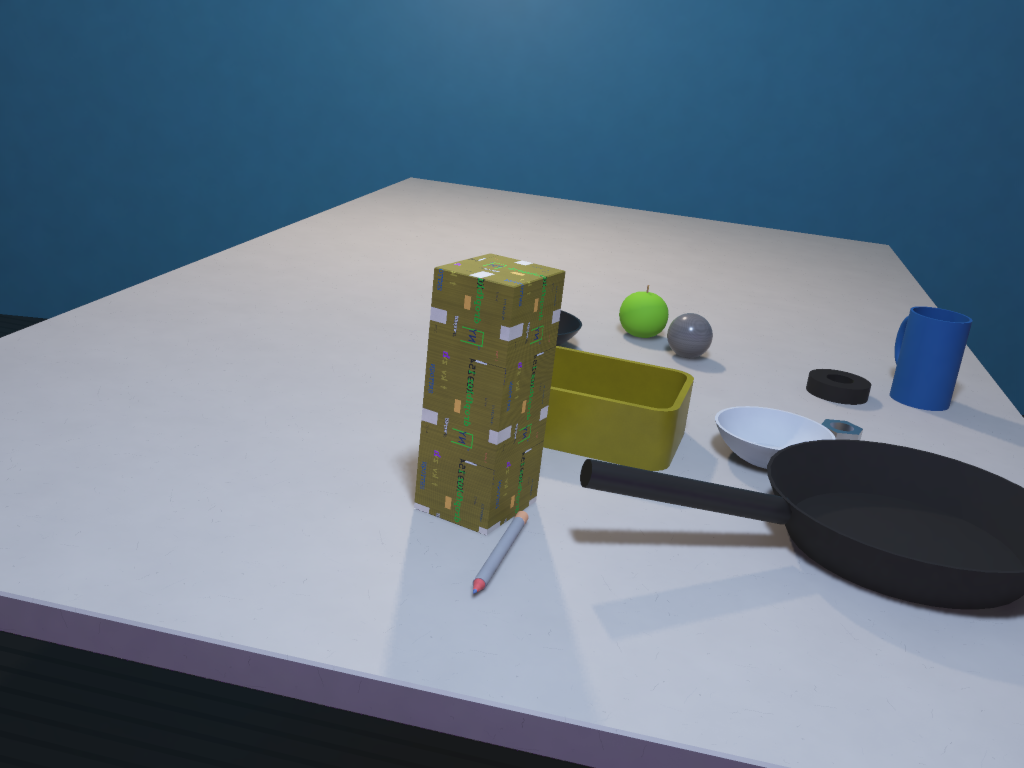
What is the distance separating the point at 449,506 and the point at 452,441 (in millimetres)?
54

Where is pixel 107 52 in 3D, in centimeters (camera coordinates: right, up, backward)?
(-124.5, 102.0, -314.6)

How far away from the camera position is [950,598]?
749 mm

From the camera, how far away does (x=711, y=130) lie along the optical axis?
10.656ft

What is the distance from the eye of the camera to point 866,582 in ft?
2.523

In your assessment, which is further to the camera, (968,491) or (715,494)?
(968,491)

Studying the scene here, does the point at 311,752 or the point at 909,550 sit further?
the point at 311,752

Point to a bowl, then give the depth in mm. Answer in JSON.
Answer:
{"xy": [765, 431], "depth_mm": 1034}

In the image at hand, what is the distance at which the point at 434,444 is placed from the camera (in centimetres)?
79.1

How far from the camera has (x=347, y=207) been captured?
2.004 m

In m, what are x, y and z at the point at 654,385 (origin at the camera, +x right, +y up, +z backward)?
(0.146, -0.002, -1.048)

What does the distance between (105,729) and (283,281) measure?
0.762 metres

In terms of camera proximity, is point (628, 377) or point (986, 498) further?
point (628, 377)

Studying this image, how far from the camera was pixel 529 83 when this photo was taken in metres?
3.193

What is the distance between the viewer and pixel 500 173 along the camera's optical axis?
3.284 metres

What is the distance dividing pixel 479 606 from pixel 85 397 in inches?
19.04

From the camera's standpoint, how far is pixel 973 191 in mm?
3324

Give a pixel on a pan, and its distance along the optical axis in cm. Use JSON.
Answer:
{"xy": [874, 512], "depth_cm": 89.7}

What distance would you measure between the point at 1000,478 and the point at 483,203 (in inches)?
58.64
